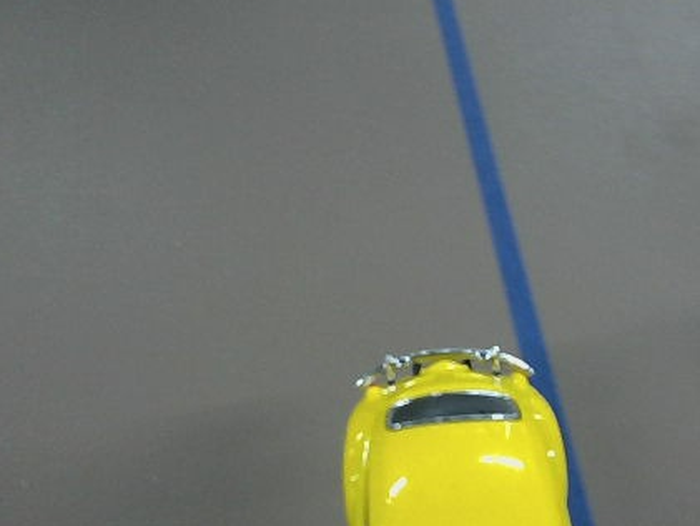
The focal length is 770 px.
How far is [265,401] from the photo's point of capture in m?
0.28

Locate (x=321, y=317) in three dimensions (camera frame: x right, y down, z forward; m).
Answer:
(-0.011, 0.021, 0.298)

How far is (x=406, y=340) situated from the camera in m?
0.29

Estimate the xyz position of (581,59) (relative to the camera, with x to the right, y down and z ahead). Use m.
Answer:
(0.111, -0.098, 0.366)

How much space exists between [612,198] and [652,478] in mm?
120

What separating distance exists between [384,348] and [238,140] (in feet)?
0.41

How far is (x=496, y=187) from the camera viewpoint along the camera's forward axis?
0.33 metres

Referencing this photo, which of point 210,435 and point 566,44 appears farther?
point 566,44

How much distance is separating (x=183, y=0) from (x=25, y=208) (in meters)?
0.14

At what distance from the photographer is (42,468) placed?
0.898 feet

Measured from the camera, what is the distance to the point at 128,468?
0.891 ft

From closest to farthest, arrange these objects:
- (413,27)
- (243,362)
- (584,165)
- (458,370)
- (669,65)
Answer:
(458,370), (243,362), (584,165), (669,65), (413,27)

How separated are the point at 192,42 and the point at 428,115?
0.13 m

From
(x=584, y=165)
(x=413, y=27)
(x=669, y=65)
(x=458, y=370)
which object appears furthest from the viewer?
(x=413, y=27)

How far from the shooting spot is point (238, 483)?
0.27 meters

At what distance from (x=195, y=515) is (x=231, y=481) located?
1.6cm

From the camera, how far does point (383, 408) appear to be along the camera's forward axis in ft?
0.51

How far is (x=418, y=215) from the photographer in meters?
0.32

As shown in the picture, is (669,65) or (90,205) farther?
(669,65)

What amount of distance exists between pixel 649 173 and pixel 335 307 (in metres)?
0.15

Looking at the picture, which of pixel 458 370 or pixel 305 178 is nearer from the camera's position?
pixel 458 370

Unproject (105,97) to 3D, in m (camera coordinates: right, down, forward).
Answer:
(-0.113, -0.077, 0.371)

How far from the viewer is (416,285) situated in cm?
30.3
